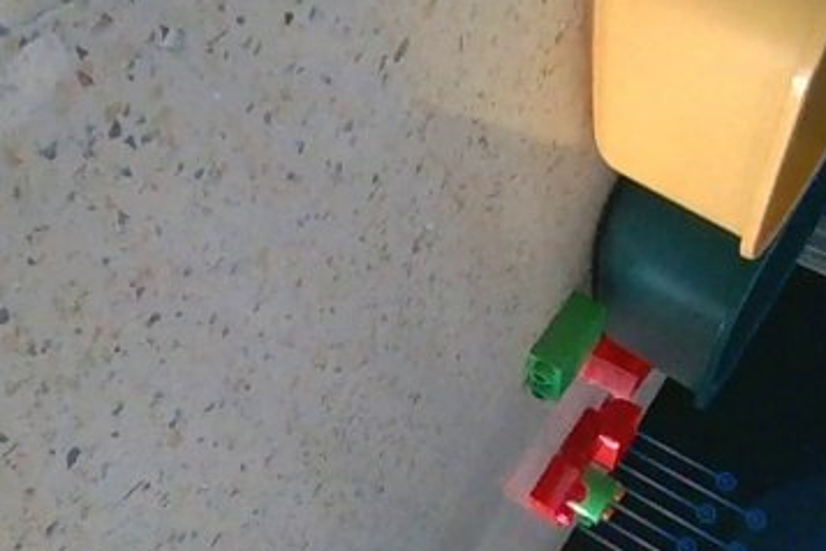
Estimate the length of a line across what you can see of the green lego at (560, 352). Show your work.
True size ≈ 4.8 cm
Edge pixels: (532, 391), (597, 304)
Size in the image = sqrt((597 - 532)^2 + (391 - 304)^2) = 109 px
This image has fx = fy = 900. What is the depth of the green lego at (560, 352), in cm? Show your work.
Distance = focal length * true size / size in the image = 900 * 4.8 / 109 = 39.6 cm
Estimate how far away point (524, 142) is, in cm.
26.6
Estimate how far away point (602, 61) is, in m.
0.260
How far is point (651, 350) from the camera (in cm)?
41.2
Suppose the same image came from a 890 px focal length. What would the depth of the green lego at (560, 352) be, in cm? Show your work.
Distance = focal length * true size / size in the image = 890 * 4.8 / 109 = 39.2 cm
